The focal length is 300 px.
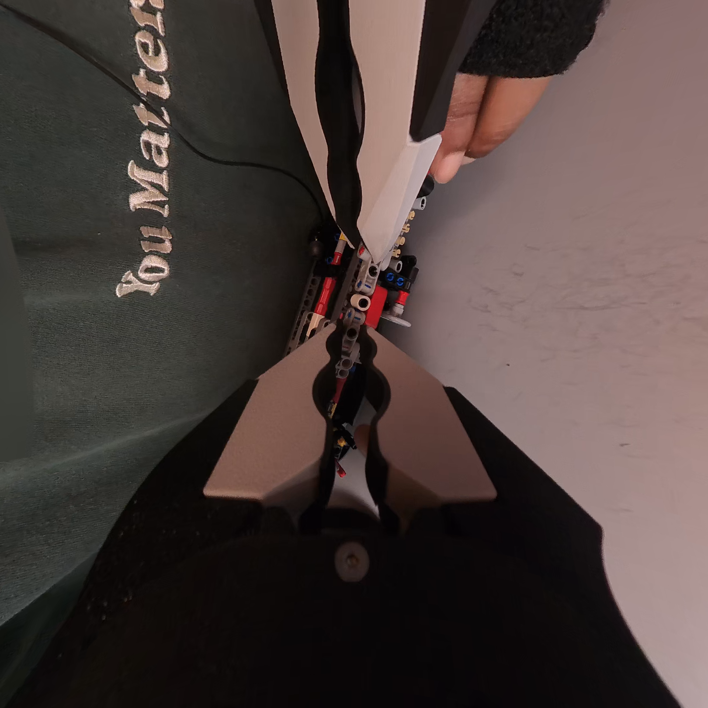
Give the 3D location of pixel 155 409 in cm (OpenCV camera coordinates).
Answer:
(-11.1, 3.1, 16.6)

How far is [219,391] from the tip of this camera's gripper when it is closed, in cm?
10.3

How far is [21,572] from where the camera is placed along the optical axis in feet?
0.444

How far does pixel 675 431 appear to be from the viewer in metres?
0.125

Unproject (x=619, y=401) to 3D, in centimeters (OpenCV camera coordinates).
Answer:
(12.3, 2.2, 13.8)

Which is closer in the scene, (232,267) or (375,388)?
(375,388)

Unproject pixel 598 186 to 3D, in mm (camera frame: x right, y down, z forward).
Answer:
(125, -85, 152)

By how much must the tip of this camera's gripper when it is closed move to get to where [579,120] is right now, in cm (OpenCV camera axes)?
(12.2, -11.2, 0.7)

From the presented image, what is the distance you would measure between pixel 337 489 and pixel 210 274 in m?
0.181

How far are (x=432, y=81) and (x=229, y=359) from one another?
16.7cm

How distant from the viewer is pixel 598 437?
0.461ft

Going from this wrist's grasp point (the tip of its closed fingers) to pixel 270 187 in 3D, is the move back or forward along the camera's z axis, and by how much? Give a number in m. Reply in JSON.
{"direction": "forward", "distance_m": 0.024}

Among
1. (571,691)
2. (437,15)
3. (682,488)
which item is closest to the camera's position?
(571,691)

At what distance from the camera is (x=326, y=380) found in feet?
0.330

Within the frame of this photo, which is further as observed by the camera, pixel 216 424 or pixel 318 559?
pixel 216 424

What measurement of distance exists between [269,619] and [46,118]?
0.569ft

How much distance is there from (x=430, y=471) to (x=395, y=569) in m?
0.024

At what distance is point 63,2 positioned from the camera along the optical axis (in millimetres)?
106

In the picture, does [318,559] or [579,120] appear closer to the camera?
[318,559]

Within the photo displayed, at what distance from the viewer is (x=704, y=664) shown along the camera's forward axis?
0.113 metres

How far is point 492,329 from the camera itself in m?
0.177

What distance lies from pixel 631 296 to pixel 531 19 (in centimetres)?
12.1

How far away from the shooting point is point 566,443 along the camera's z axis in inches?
5.84

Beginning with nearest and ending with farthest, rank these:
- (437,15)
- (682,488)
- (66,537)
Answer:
(437,15) → (682,488) → (66,537)

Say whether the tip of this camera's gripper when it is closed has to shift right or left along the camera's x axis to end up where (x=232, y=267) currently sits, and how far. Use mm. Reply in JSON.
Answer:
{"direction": "left", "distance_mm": 71}

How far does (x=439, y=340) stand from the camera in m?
0.197

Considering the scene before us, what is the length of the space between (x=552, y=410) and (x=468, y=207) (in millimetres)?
135
